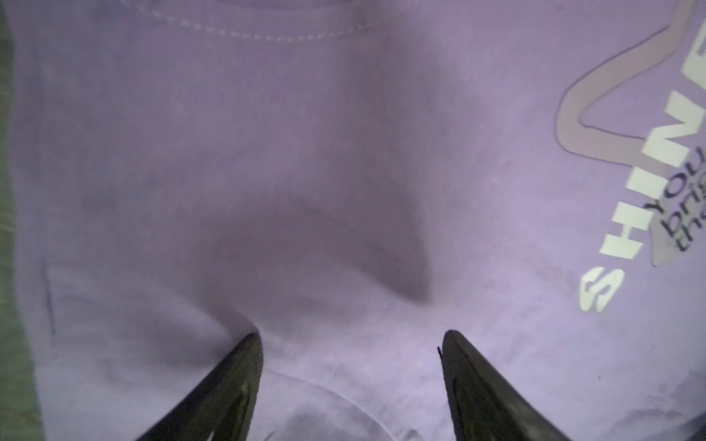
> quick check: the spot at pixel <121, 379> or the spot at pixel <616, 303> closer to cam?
spot at pixel <121, 379>
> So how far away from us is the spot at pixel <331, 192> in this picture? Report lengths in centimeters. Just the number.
9.0
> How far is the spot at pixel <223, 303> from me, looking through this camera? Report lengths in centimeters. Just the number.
9.1
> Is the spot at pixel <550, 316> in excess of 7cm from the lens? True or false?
True
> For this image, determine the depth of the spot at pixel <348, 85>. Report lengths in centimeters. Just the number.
8.3
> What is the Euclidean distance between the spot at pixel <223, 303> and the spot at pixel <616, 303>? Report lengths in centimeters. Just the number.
22.1
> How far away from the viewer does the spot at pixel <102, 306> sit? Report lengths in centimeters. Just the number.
8.1
